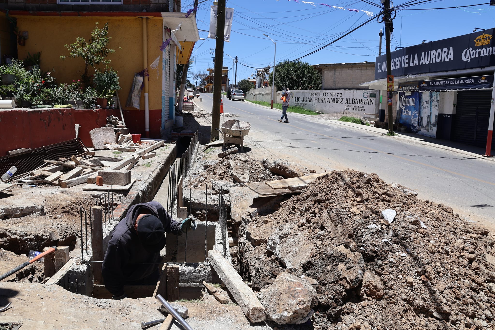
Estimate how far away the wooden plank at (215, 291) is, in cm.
394.5
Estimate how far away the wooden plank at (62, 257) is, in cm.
431.2
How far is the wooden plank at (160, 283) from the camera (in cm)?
423.8
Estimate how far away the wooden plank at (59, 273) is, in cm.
410.5
